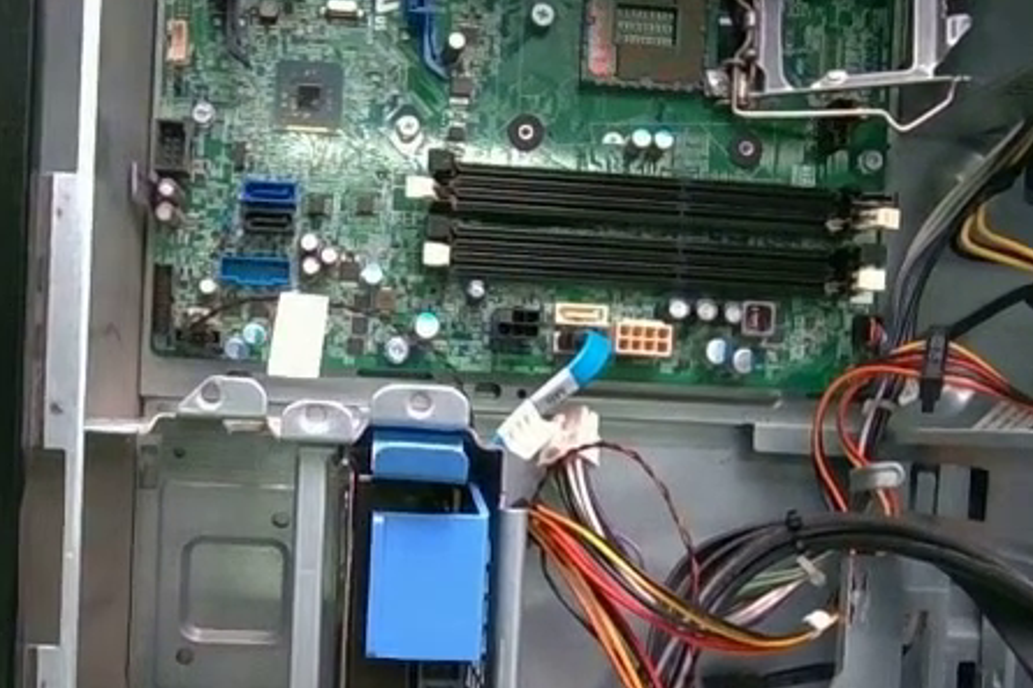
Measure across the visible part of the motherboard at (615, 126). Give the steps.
Physical size ≈ 24.7 cm
Opposite edges: (156, 108), (885, 137)
Apparent size = sqrt((885 - 156)^2 + (137 - 108)^2) = 730 px
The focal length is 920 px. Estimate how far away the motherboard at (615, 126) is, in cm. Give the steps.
Distance = focal length * physical size / apparent size = 920 * 24.7 / 730 = 31.1 cm
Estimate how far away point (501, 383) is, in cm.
31.7
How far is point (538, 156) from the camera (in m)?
0.31
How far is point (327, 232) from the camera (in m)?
0.30
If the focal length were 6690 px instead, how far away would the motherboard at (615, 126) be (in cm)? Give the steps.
Distance = focal length * physical size / apparent size = 6690 * 24.7 / 730 = 226.4 cm
